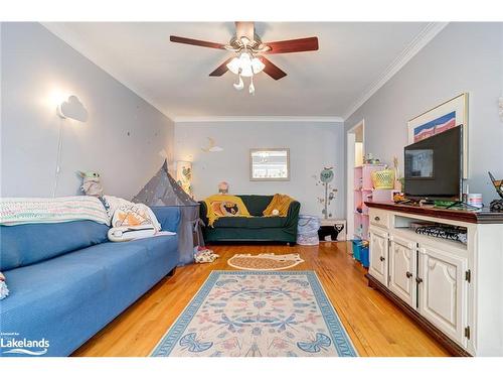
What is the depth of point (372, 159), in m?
3.488
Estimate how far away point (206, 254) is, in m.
3.410
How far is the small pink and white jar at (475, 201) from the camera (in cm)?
149.0
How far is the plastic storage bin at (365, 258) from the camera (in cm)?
305.3
